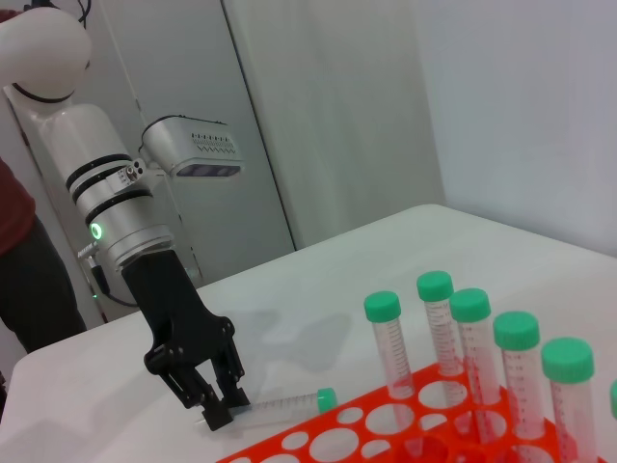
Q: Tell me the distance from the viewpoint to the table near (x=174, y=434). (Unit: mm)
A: Approximately 504 mm.
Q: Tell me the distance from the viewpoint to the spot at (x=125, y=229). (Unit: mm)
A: Approximately 476 mm.
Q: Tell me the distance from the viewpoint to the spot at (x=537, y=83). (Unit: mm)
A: Approximately 632 mm.
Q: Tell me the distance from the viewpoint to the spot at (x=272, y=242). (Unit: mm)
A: Approximately 2429 mm.
